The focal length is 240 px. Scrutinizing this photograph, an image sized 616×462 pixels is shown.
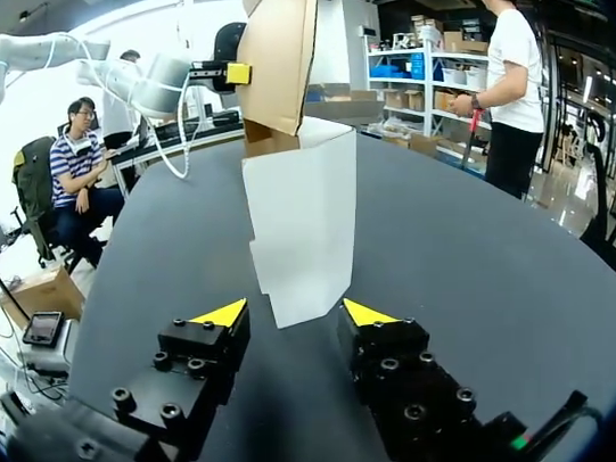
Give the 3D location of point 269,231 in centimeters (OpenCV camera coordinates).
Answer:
(-2.1, 0.0, 13.0)

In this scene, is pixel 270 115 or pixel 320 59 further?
pixel 320 59

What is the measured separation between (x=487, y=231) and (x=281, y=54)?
32.1cm

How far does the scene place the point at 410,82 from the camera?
7.755 ft

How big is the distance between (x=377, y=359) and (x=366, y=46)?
390.0 cm

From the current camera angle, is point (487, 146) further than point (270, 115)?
Yes

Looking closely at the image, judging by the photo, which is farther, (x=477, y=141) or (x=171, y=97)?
(x=477, y=141)

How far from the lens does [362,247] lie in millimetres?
258

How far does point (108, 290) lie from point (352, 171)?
28.6cm

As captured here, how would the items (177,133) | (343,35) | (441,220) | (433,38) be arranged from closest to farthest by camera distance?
(441,220)
(177,133)
(433,38)
(343,35)

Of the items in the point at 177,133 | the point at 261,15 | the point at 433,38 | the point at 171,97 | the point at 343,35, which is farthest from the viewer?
the point at 343,35

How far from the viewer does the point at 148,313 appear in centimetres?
18.2

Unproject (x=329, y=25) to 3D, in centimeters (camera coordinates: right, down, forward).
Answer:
(37.0, -303.2, 257.9)

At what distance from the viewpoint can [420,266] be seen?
0.738ft

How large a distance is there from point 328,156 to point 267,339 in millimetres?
138

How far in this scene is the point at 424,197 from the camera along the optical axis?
35.1 cm

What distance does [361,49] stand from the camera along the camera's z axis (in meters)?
2.791

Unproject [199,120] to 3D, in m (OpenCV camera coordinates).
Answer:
(-0.638, -0.655, 1.208)

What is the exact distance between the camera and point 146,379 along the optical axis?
1.98 inches

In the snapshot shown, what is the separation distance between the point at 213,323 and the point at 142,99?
51.6 centimetres

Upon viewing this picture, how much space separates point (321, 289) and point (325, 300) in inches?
0.60

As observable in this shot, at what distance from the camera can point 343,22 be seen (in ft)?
8.037

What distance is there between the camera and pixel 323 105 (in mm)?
1880
